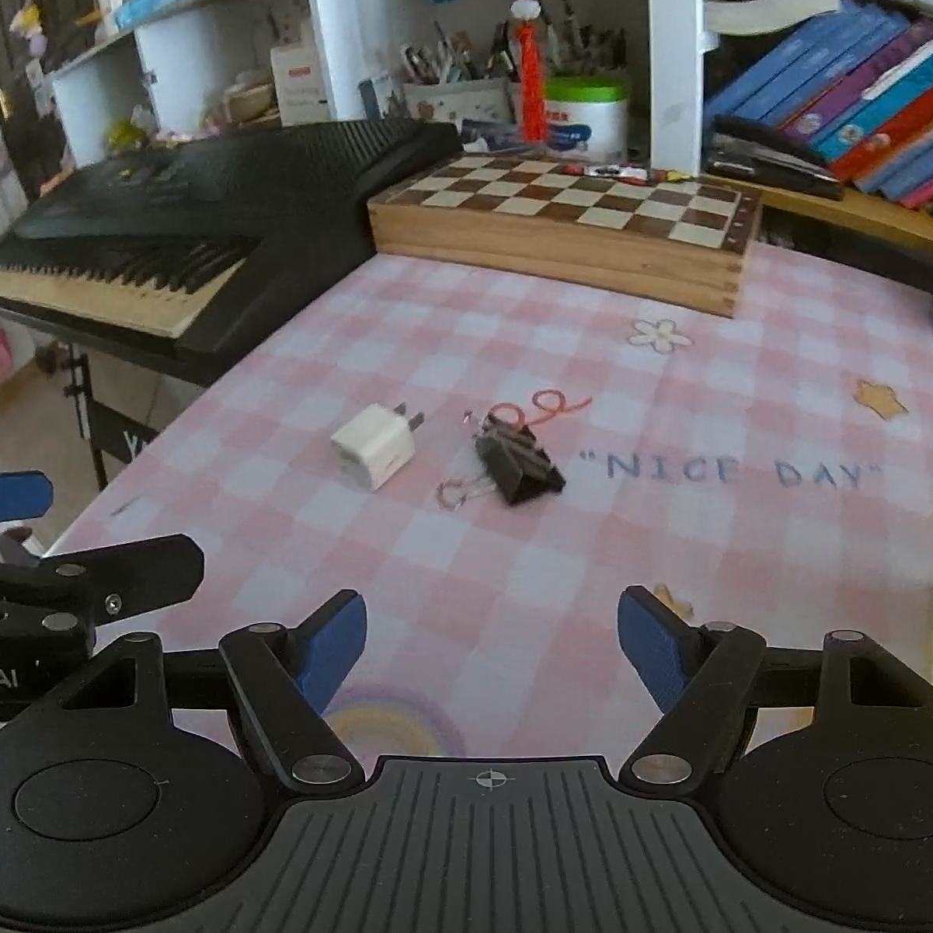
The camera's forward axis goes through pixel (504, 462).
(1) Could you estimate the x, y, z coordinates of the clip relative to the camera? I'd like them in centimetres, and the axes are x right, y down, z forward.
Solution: 1.1, -0.2, 25.3
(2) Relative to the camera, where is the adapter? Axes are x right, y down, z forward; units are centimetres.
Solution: -5.3, -0.6, 25.2
